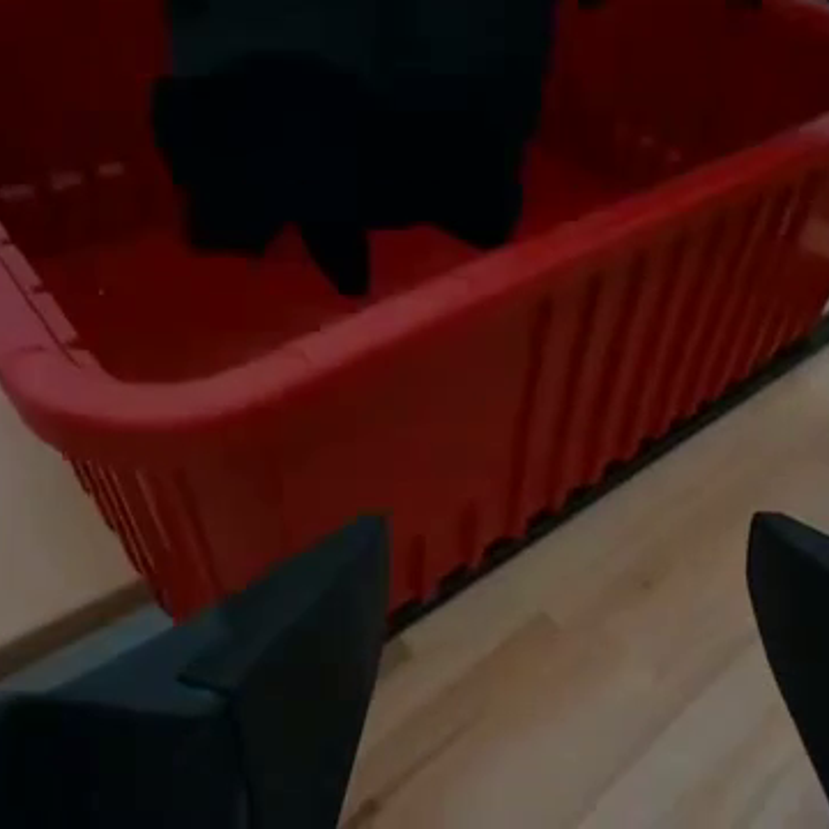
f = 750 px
How far left or right of the fingertips is the bin seen at (461,371), in centimeters? -> 2.9 centimeters left.
how far do I still have to push forward to be even with the bin seen at (461,371)
Measure in centimeters. -> Roughly 16.7 centimeters.
